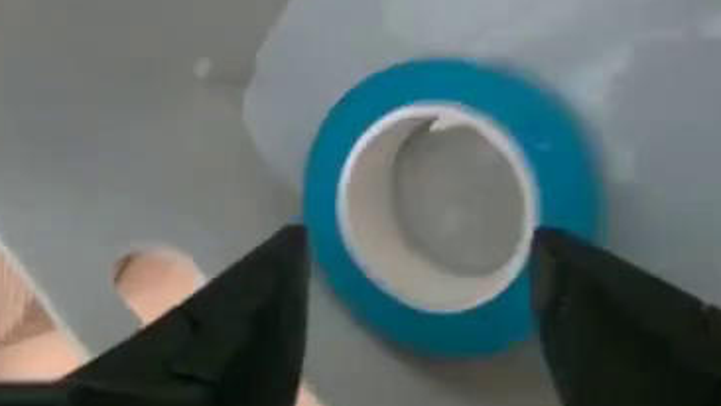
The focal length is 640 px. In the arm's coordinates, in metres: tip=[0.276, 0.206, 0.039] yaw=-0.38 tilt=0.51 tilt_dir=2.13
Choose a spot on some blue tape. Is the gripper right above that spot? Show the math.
Blue tape: pixel (448, 205)
Where the gripper would land: (470, 211)
Error right in the image: about -0.006 m
Error up in the image: about 0.001 m
Image right, in the arm's axes = (cos(yaw), sin(yaw)) = (cos(-0.38), sin(-0.38)) = (0.929, -0.371)
Image up, in the arm's axes = (-sin(yaw), cos(yaw)) = (0.371, 0.929)
Move = error right * image right + error up * image up = -0.006 * (0.929, -0.371) + 0.001 * (0.371, 0.929) = (-0.005, 0.003) m
Target = tip + move = (0.276, 0.206) + (-0.005, 0.003) = (0.271, 0.209) m
Length of the move = sqrt((-0.005)^2 + 0.003^2) = 0.006 m
Lined up (within 0.02 m)? 0.006 < 0.02, so yes
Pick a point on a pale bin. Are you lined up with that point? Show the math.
Pale bin: pixel (176, 32)
Where the gripper would land: (470, 211)
Error right in the image: about -0.063 m
Error up in the image: about 0.041 m
Image right, in the arm's axes = (cos(yaw), sin(yaw)) = (cos(-0.38), sin(-0.38)) = (0.929, -0.371)
Image up, in the arm's axes = (-sin(yaw), cos(yaw)) = (0.371, 0.929)
Move = error right * image right + error up * image up = -0.063 * (0.929, -0.371) + 0.041 * (0.371, 0.929) = (-0.043, 0.061) m
Target = tip + move = (0.276, 0.206) + (-0.043, 0.061) = (0.233, 0.267) m
Length of the move = sqrt((-0.043)^2 + 0.061^2) = 0.075 m
Lined up (within 0.02 m)? 0.075 >= 0.02, so no
